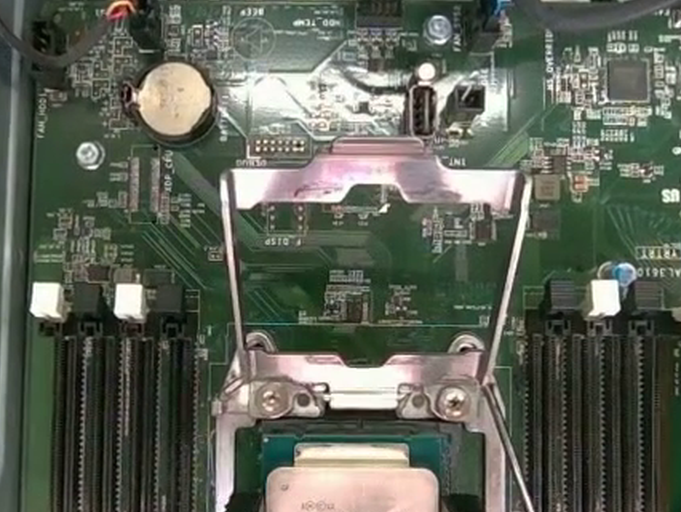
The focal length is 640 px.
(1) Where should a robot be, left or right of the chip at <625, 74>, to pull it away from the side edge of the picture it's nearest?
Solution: Left.
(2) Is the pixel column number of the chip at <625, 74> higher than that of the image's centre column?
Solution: Yes.
